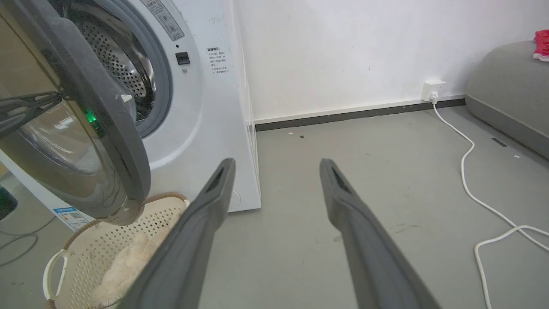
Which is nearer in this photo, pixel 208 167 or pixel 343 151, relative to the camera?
pixel 208 167

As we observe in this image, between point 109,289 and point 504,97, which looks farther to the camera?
point 504,97

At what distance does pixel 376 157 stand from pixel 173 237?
2.979 feet

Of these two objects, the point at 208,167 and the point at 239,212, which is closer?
the point at 208,167

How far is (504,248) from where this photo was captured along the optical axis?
51.6cm

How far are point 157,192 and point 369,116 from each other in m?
1.033

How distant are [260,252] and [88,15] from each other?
927 millimetres

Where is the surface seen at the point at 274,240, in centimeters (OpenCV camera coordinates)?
(0.2, 25.4, 60.9)

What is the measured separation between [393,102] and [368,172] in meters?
0.512

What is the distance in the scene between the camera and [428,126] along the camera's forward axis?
0.990 m

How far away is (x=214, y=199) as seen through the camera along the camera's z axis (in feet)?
0.274

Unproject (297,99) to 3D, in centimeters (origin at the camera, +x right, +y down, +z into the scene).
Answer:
(11.7, -26.0, 101.5)

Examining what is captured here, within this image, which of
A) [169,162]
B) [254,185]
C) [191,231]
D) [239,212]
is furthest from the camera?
[239,212]

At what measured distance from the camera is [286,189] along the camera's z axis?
2.500ft

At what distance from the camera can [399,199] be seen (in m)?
0.681

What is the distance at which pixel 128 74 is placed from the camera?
2.508 ft

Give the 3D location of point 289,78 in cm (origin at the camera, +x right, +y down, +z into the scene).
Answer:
(7.2, -34.0, 95.4)

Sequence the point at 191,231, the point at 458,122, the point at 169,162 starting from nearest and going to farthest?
the point at 191,231 < the point at 169,162 < the point at 458,122

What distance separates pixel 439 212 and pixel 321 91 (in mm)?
669

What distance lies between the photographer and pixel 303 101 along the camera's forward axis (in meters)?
1.022

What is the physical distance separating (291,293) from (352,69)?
0.912 meters

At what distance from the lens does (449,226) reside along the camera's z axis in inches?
23.06

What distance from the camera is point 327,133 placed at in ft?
3.382
